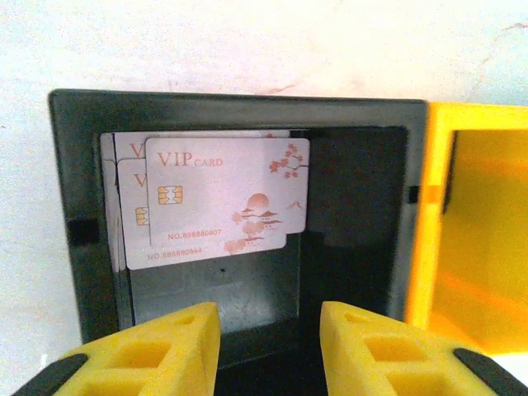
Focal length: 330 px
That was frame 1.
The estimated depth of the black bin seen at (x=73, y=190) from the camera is 80mm.
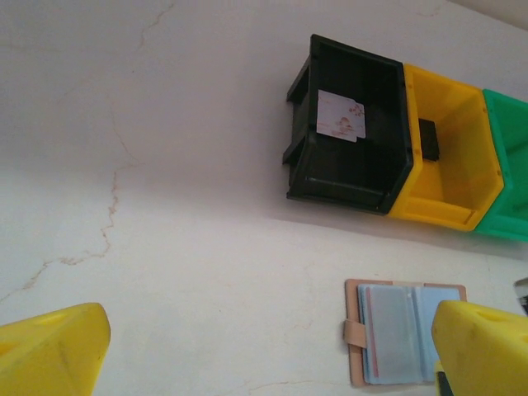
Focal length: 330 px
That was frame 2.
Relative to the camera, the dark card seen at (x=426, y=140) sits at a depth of 449mm.
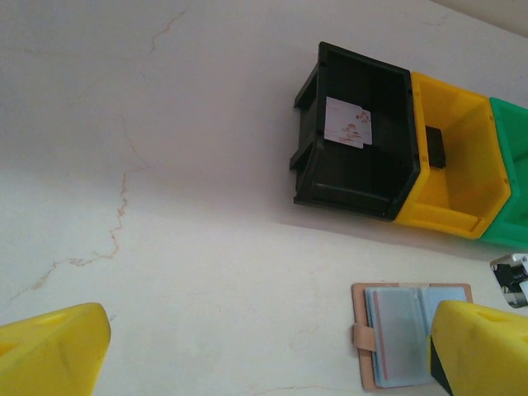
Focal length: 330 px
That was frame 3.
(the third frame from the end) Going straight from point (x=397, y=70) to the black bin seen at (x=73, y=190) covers 192mm.
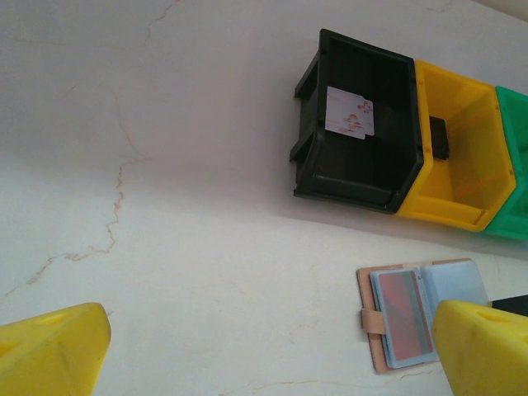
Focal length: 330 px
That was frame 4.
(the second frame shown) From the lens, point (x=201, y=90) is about 383mm away.
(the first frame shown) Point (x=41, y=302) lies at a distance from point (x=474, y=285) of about 263mm.
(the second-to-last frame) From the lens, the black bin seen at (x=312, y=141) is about 317mm away.
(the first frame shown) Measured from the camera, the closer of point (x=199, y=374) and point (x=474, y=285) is point (x=199, y=374).
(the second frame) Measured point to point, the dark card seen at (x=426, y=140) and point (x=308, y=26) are 236mm apart.
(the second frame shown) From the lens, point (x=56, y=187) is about 303mm away.
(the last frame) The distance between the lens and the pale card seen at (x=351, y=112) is 414mm.
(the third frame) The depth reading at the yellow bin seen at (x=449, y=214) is 367mm.
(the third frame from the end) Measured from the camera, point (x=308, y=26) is 471mm away.
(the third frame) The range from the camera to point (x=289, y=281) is 335mm.
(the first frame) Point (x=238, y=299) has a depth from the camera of 186mm.
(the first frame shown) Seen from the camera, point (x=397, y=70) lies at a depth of 199mm.
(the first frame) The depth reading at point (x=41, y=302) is 152mm.
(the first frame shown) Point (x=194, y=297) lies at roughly 175mm from the camera.
